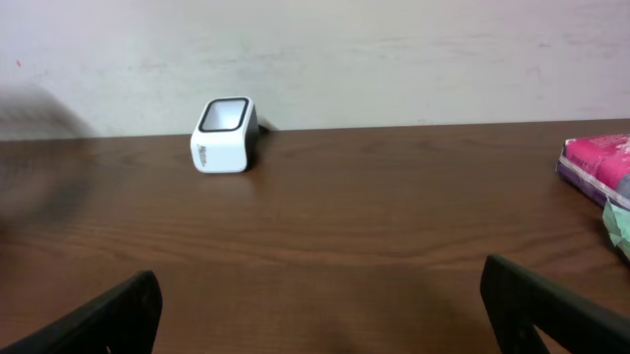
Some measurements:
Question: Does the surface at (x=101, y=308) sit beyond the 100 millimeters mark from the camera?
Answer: no

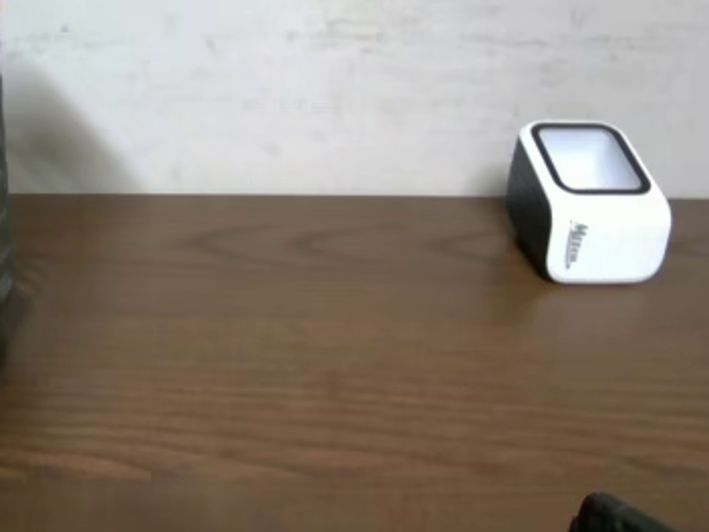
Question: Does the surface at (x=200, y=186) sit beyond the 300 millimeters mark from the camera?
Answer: yes

